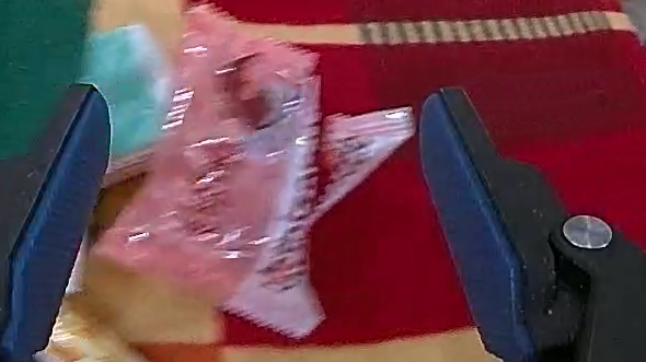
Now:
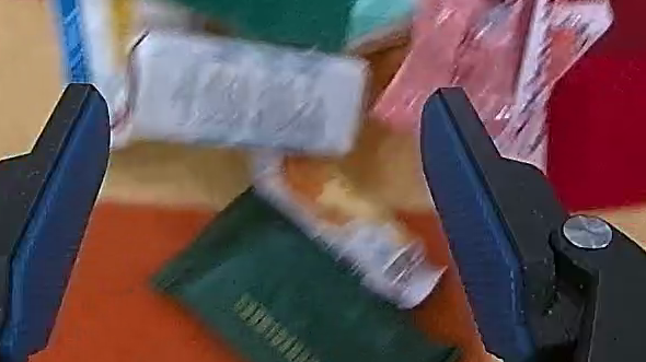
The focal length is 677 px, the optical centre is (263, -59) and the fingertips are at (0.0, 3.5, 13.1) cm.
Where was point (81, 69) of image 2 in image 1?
out of view
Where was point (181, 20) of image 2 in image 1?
out of view
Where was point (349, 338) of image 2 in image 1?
out of view
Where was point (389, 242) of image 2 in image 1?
out of view
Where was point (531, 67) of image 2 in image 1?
[293, 194]
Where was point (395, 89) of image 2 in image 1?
[125, 226]
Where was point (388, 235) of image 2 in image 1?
out of view
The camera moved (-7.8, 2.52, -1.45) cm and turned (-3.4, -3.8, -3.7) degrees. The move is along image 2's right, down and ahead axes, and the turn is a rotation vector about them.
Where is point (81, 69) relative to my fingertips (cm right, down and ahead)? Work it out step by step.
In image 1: out of view, so can't triangulate
Estimated depth ≈ 20.8 cm
Right of the camera ≈ -5.8 cm
Down from the camera ≈ 4.1 cm
From the fingertips = (right, down, depth) − fingertips = (-5.8, 4.1, 20.8) − (0.0, 3.5, 13.1) = (-5.8, 0.6, 7.7) cm
Is that point where the fingertips would close? no
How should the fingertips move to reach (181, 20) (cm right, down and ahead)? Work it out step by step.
In image 1: out of view, so can't triangulate
Estimated depth ≈ 19.5 cm
Right of the camera = (x − centre x) × depth ÷ focal length = (181 − 263) × 19.5 ÷ 677 = -2.4 cm
Down from the camera = (y − centre y) × depth ÷ focal length = (20 − (-59)) × 19.5 ÷ 677 = 2.3 cm
From the fingertips = (right, down, depth) − fingertips = (-2.4, 2.3, 19.5) − (0.0, 3.5, 13.1) = (-2.4, -1.2, 6.4) cm
Is that point where the fingertips would close? no
